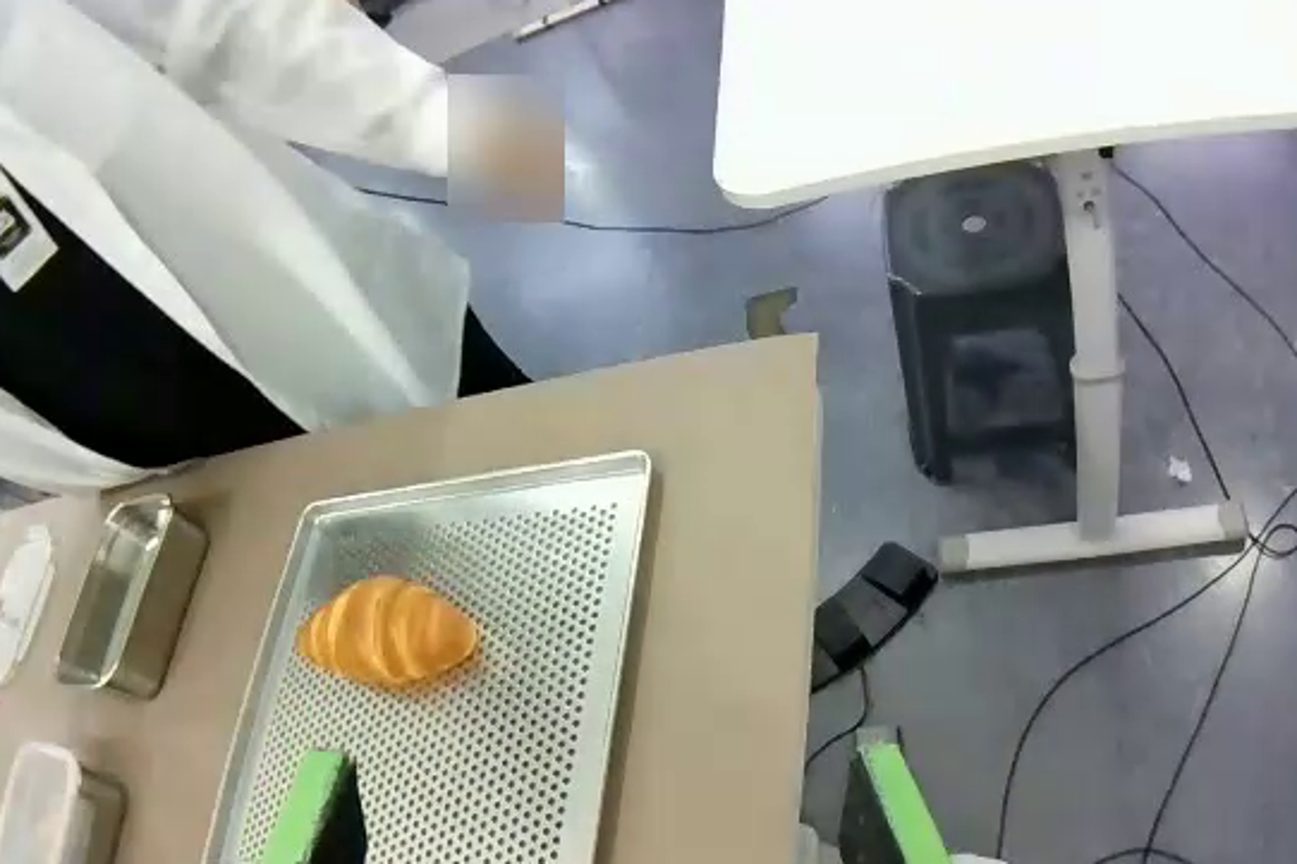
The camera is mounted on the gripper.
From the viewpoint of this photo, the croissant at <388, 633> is 51.3 centimeters away.
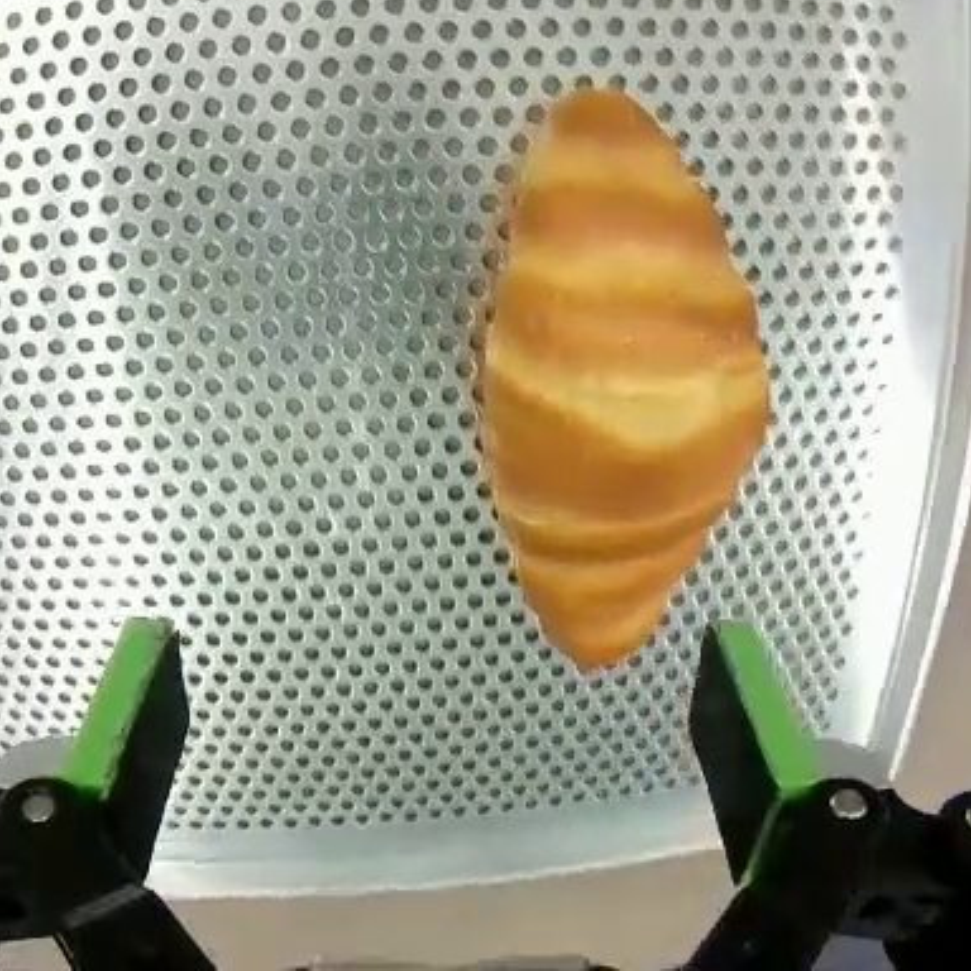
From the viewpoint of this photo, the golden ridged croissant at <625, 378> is 18.8 centimeters away.
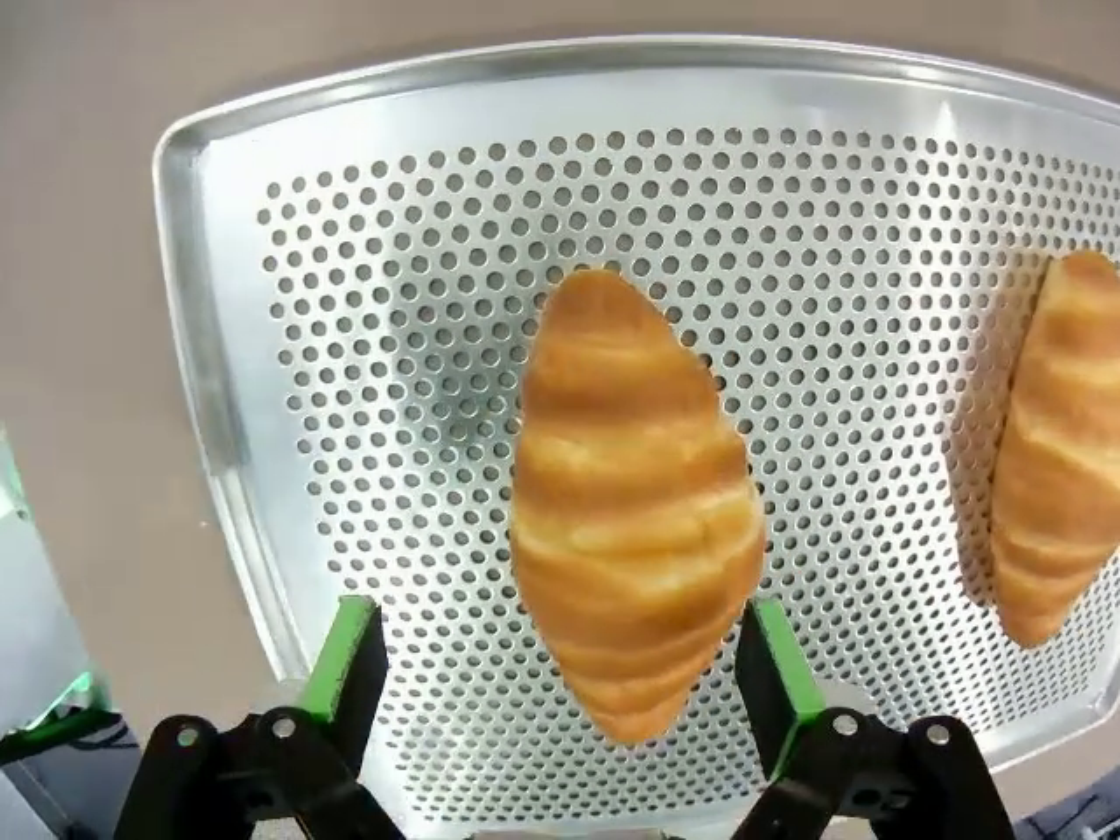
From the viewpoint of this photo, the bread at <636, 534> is 14.4 centimeters away.
